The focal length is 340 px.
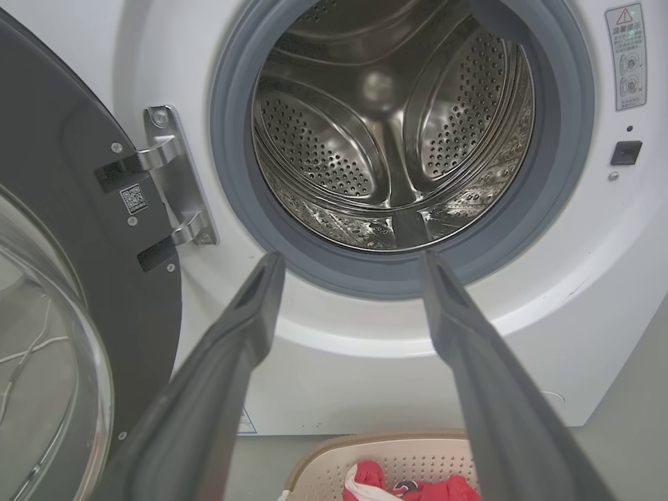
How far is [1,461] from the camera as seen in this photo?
0.24 meters

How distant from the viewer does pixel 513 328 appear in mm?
397

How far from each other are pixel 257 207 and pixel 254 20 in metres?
0.16

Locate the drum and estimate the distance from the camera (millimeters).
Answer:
(394, 131), 670 millimeters

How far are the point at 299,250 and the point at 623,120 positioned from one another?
328mm

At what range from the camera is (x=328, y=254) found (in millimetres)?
428

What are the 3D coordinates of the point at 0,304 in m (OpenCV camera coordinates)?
(-0.213, 0.035, 0.224)

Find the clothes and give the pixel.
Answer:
(401, 487)

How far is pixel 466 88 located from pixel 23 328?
703mm

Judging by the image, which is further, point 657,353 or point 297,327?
point 657,353

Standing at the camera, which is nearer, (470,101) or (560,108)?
(560,108)

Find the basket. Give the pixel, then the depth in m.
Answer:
(394, 452), 0.451 m

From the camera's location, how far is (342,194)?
762 millimetres

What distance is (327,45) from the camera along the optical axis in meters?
0.58

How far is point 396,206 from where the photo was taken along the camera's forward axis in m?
0.76

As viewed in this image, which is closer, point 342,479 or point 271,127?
point 342,479

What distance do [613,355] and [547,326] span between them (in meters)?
0.12

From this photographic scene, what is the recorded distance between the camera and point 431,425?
0.53m

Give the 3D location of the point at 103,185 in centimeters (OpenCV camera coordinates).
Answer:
(-16.8, -4.8, 25.6)

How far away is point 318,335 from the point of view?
17.43 inches
